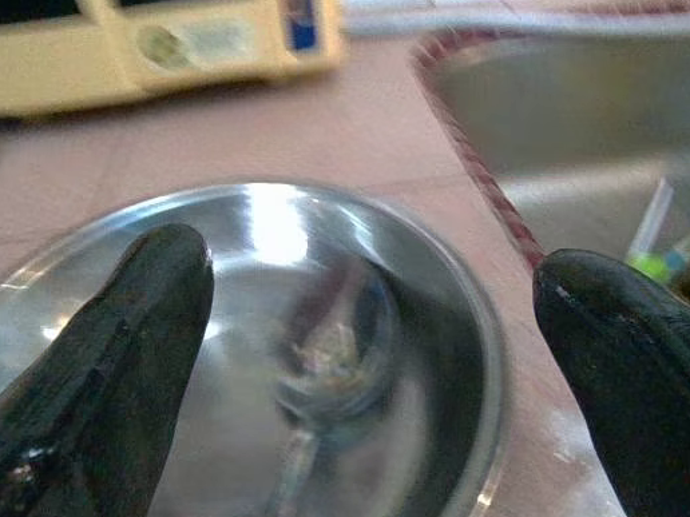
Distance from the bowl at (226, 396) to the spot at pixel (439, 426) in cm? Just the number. 6.9
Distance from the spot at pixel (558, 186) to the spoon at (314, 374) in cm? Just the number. 36.2
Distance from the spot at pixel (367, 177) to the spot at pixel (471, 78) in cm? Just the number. 17.8
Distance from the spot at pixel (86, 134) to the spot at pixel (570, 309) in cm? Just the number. 30.7
